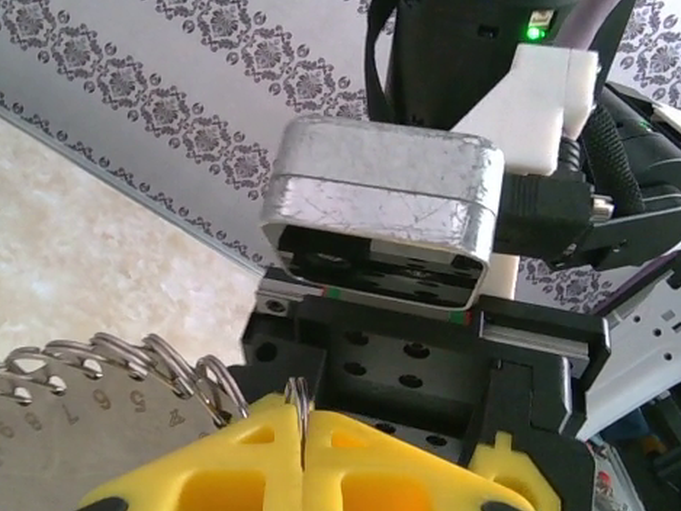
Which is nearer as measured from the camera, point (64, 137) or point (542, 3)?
point (542, 3)

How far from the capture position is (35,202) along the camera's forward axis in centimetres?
53.4

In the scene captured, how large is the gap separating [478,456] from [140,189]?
681 millimetres

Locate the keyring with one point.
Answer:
[21,430]

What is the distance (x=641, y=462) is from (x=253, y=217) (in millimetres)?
3478

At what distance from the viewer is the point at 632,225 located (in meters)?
0.216

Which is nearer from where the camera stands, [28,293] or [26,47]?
[28,293]

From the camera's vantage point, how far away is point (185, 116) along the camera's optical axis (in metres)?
0.680

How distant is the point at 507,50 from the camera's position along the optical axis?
165mm

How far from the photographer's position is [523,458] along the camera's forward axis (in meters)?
0.135

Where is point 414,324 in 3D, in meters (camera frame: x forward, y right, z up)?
(0.155, 0.020, -0.018)

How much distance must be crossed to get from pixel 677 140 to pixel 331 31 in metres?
0.448

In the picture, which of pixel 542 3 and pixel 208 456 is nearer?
pixel 208 456

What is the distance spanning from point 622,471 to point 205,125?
2.944 ft

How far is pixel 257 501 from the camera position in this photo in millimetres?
73

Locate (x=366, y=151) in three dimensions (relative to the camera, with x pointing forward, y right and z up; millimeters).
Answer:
(104, 5, 19)

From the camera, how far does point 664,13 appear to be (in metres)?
0.628

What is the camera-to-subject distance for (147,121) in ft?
2.235
